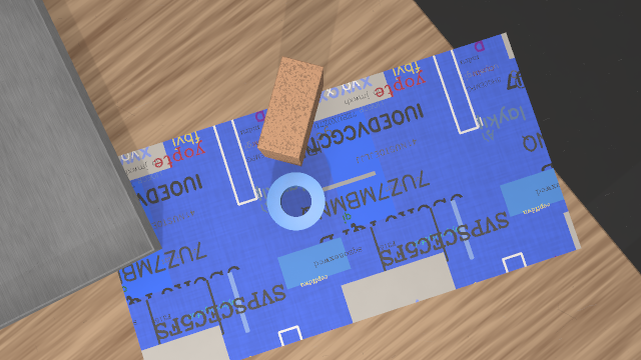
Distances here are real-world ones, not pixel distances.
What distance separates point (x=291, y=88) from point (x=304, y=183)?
10.8 centimetres
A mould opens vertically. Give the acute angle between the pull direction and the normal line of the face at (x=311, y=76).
0°
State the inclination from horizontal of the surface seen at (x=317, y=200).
0°
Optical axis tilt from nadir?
4°
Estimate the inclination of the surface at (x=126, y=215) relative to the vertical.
90°
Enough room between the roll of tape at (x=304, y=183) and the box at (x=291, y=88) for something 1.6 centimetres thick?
no
